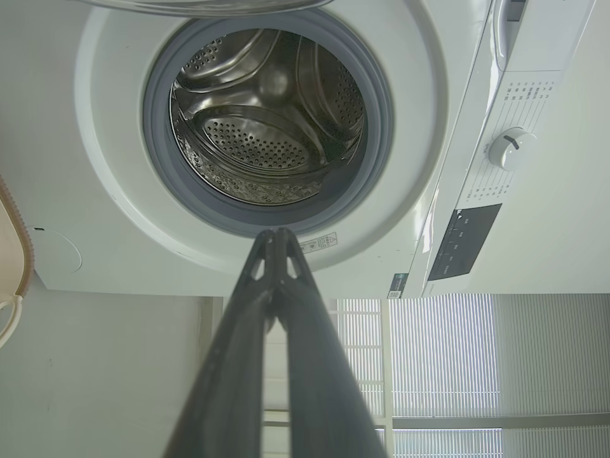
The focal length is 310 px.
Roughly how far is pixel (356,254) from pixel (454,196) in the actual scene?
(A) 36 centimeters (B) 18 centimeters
B

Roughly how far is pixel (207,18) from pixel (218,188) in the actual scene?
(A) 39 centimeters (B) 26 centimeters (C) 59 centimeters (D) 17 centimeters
B

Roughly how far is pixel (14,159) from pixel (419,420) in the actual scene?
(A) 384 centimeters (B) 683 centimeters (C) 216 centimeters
C

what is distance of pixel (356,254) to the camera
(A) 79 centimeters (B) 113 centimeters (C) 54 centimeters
C

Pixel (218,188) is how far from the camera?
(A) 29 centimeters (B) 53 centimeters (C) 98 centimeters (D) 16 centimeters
B

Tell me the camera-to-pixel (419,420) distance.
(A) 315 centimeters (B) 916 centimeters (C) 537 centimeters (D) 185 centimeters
D

